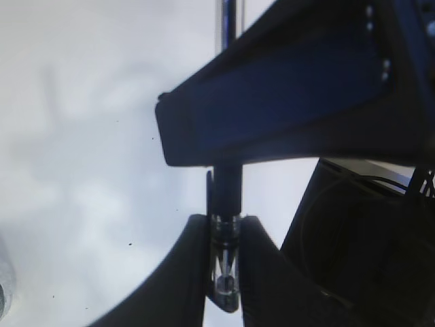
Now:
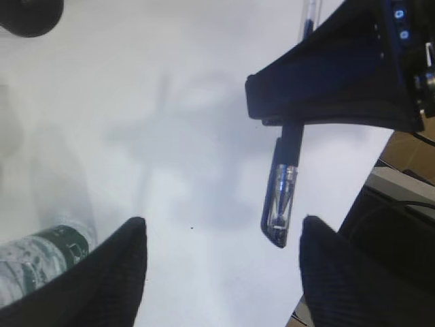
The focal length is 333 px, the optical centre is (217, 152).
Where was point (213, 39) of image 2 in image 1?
[129, 17]
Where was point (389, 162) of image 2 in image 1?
hidden
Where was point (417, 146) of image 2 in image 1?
hidden
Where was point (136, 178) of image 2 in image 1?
[54, 196]
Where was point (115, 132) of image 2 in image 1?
[19, 143]
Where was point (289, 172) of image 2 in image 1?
[231, 224]
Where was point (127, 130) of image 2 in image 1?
[34, 139]
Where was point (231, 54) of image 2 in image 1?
[154, 35]
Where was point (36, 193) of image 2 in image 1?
out of view
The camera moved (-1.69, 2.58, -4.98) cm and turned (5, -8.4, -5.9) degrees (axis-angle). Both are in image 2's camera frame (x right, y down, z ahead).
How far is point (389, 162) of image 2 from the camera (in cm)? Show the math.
Same point in image 1: hidden, so can't triangulate
Estimated depth ≈ 100.4 cm
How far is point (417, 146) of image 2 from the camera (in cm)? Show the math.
Same point in image 1: hidden, so can't triangulate
Estimated depth ≈ 101.8 cm
